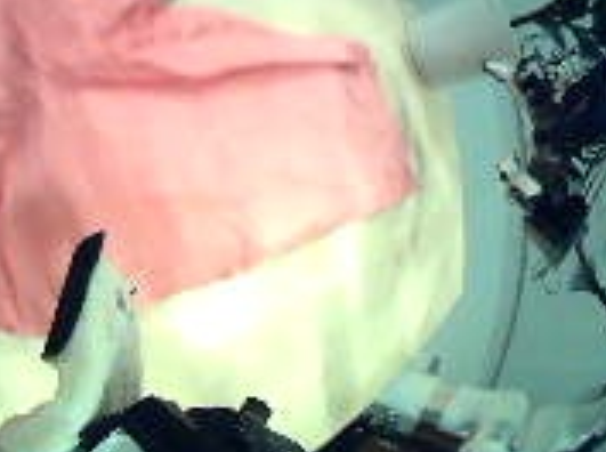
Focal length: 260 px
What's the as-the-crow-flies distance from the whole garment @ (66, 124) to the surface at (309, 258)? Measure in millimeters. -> 250
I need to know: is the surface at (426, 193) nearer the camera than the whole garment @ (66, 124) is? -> no
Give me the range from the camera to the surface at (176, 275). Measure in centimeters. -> 14.7
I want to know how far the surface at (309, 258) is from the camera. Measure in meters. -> 0.288
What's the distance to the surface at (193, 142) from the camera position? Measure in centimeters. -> 16.1
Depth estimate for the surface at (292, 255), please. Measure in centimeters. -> 27.1
